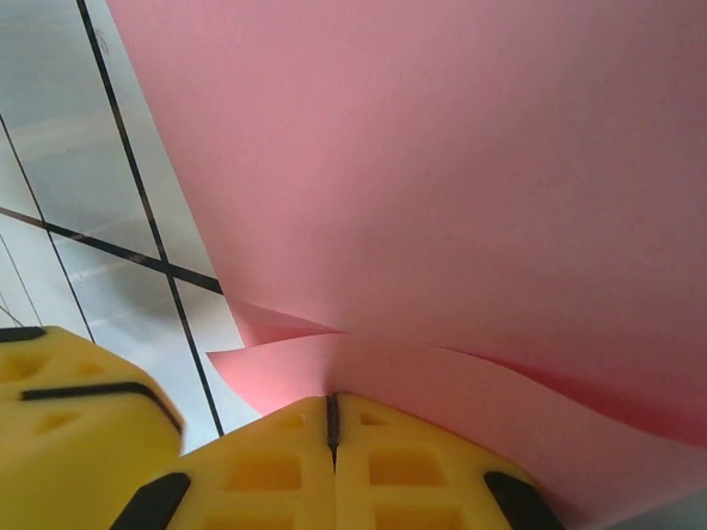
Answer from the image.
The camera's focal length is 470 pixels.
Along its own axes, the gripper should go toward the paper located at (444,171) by 0.013m to the right and 0.055m up.
